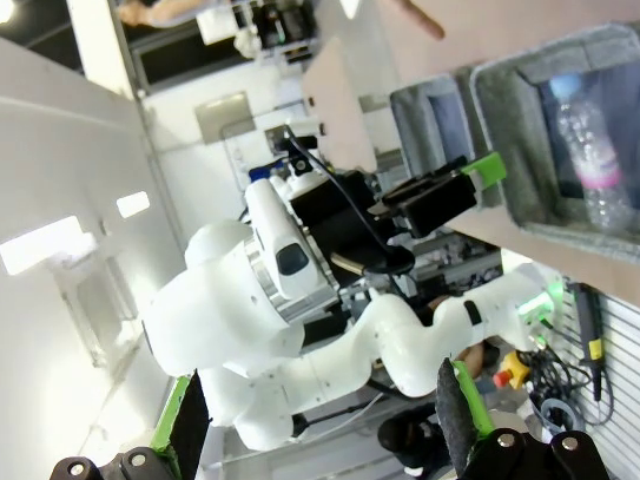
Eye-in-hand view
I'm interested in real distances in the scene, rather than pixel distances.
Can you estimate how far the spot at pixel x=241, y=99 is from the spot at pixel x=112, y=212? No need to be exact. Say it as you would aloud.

two hundred eighty-four centimetres

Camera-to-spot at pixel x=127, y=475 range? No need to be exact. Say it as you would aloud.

nine centimetres

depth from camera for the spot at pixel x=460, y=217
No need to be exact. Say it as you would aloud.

eighty-nine centimetres

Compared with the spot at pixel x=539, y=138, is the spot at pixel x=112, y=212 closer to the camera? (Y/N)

N

